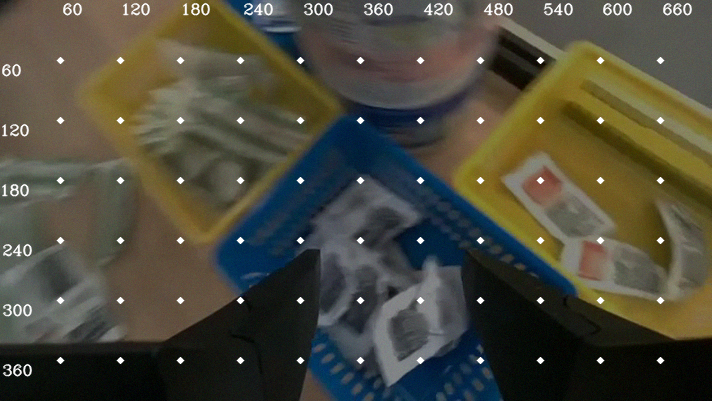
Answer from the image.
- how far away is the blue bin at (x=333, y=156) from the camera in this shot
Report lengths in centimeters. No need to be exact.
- Around 22 centimeters.
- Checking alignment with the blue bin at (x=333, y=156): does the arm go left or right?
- For the blue bin at (x=333, y=156), it's left.
